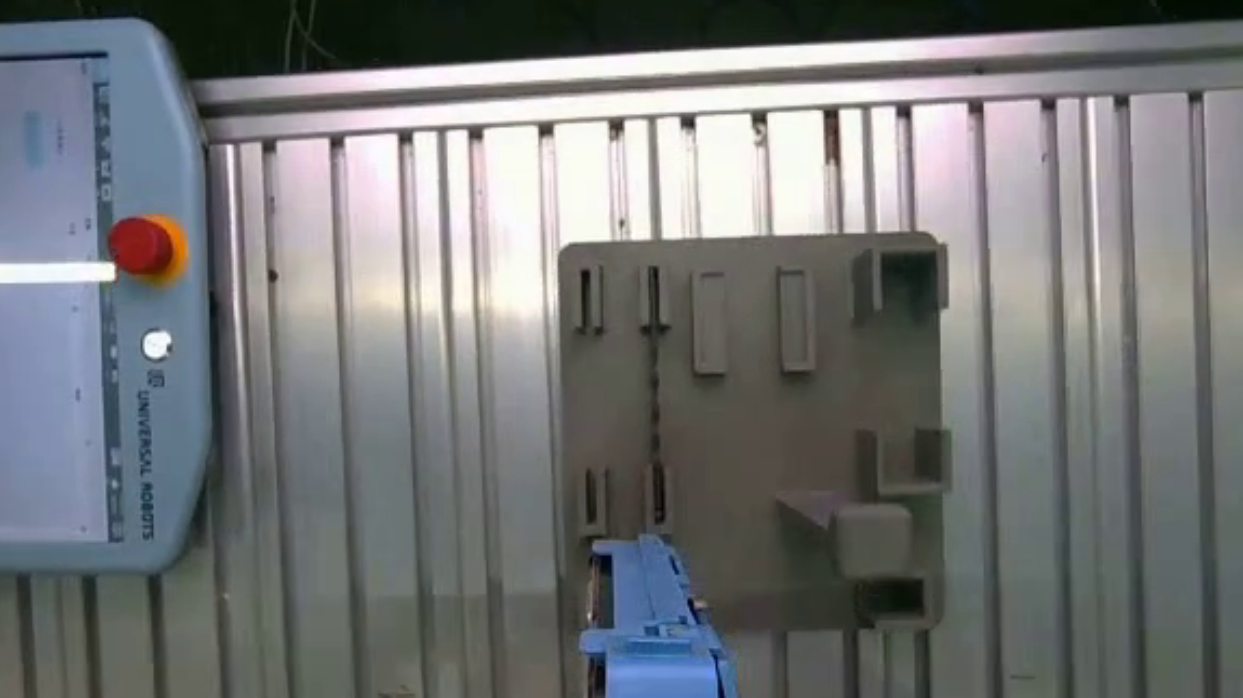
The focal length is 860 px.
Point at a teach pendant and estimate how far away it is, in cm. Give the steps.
Pixel: (31, 292)
Endpoints: (62, 22), (62, 571)
Apparent size = 571 − 22 = 549 px
Actual size ≈ 29.3 cm
Depth = focal length × actual size / apparent size = 860 × 29.3 / 549 = 45.9 cm
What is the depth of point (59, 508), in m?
0.46
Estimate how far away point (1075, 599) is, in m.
0.47
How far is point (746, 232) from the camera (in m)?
0.48
